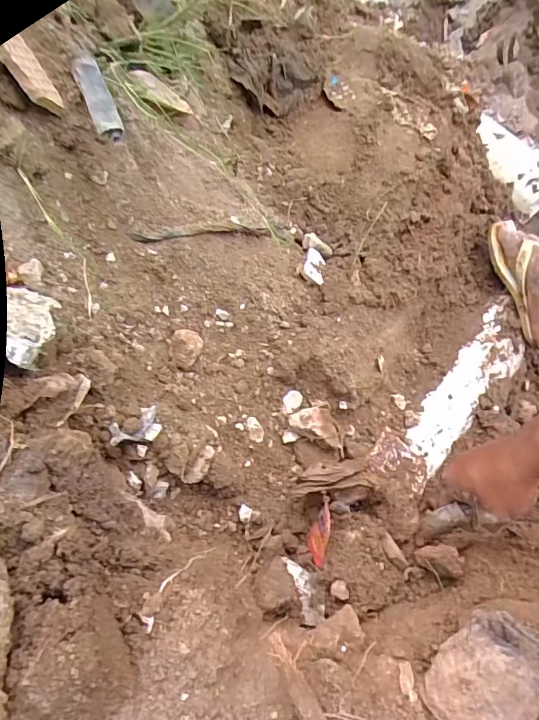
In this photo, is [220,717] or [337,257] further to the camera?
[337,257]

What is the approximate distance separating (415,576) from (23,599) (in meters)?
0.379

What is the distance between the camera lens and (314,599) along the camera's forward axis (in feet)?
1.462

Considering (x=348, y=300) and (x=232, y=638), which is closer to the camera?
(x=232, y=638)

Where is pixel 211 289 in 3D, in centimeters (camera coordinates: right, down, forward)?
(-6.5, -8.0, 51.9)

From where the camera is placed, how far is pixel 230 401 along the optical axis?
0.504m

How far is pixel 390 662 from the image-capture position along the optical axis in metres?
0.390

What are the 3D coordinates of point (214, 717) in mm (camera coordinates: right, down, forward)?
(-36, 238, 307)

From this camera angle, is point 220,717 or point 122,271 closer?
point 220,717

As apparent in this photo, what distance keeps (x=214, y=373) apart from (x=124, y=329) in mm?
109

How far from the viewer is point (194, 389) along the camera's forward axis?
0.492 meters

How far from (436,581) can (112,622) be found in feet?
1.075

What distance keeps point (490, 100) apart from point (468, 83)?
5.6 centimetres

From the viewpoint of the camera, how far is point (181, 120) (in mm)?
518

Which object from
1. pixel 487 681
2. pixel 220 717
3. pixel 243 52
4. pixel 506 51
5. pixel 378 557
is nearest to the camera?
pixel 220 717

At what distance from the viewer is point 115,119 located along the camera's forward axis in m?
0.390

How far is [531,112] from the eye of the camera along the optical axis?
91.7 centimetres

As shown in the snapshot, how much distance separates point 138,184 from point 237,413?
0.260 meters

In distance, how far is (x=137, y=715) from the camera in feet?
0.926

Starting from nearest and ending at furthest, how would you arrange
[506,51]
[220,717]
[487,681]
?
[220,717]
[487,681]
[506,51]

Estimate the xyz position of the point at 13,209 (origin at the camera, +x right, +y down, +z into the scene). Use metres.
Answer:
(-0.234, -0.138, 0.421)

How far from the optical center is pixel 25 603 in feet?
0.811

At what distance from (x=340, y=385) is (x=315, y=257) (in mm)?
181
